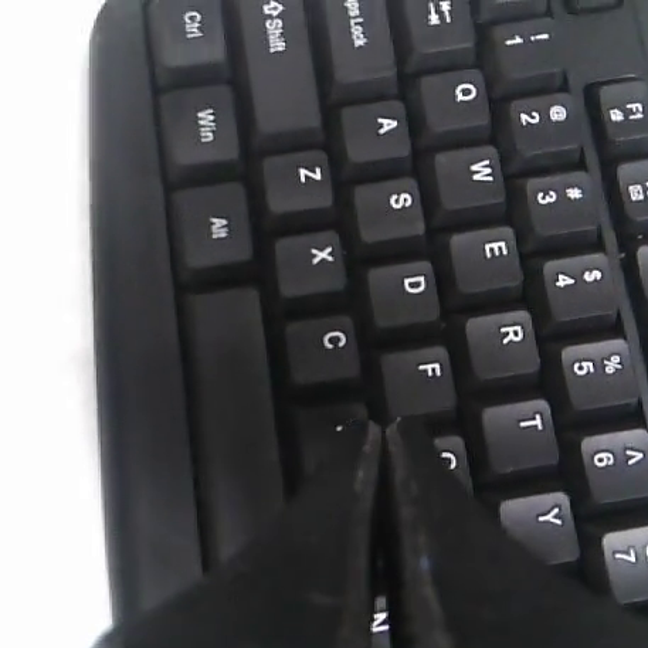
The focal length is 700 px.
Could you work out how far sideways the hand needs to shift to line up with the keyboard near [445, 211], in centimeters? right by 1.5 centimeters
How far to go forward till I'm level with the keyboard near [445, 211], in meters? 0.050 meters
